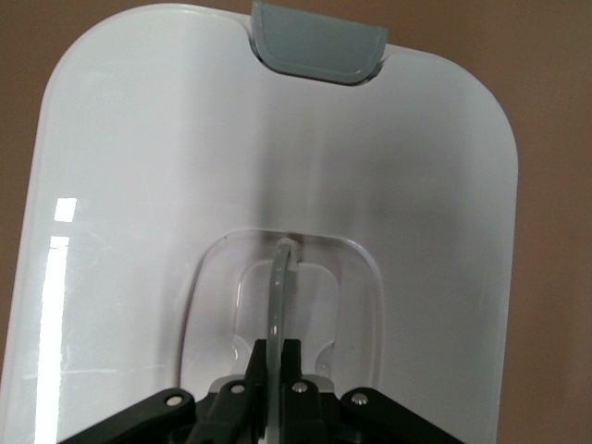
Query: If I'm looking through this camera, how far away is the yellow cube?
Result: This image doesn't seem to have a yellow cube in it.
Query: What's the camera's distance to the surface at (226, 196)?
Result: The depth at the surface at (226, 196) is 0.186m.
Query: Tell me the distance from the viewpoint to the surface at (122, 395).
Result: The distance from the camera to the surface at (122, 395) is 0.169m.
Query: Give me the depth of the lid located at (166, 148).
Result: The lid located at (166, 148) sits 0.179m from the camera.
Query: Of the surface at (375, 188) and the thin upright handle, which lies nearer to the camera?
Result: Checking the surface at (375, 188) against the thin upright handle, the one with less depth is the thin upright handle.
